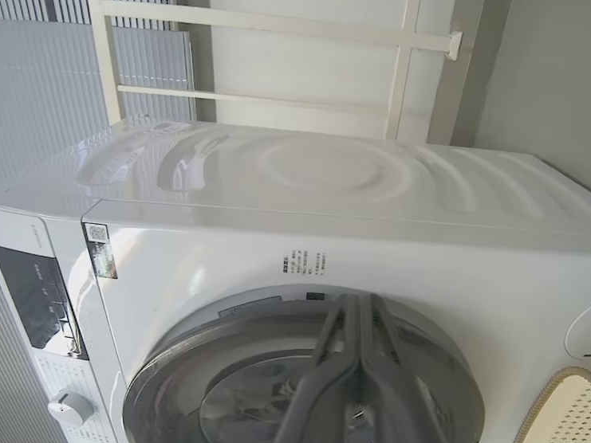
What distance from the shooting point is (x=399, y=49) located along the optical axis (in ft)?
3.349

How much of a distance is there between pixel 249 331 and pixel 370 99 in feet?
2.911

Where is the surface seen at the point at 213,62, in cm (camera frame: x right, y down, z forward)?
(-21.7, -42.8, 109.9)

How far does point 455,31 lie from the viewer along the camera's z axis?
101.3 cm

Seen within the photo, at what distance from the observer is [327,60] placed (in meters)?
1.073

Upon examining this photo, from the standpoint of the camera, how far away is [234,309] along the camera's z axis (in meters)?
0.420

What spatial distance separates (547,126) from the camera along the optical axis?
0.712 meters

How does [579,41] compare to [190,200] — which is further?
[579,41]

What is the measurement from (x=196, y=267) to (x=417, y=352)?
0.251 m

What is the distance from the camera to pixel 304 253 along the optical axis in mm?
408

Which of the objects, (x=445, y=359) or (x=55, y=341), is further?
(x=55, y=341)

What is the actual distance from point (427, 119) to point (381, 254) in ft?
2.866

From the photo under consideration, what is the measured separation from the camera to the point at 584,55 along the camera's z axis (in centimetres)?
62.0

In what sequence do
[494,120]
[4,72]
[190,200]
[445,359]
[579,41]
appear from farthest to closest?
[4,72], [494,120], [579,41], [190,200], [445,359]

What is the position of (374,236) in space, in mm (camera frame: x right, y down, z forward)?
(83, 16, 402)

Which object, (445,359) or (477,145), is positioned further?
(477,145)

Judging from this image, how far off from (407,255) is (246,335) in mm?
188

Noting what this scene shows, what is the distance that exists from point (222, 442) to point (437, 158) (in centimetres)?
55.9

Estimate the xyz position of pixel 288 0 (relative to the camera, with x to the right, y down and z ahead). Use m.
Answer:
(-0.016, -0.570, 1.029)

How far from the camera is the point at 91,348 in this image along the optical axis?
1.609 feet

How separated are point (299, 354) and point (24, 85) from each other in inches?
44.87

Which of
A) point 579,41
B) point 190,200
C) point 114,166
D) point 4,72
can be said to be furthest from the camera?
point 4,72

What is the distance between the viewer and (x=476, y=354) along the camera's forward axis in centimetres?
45.7
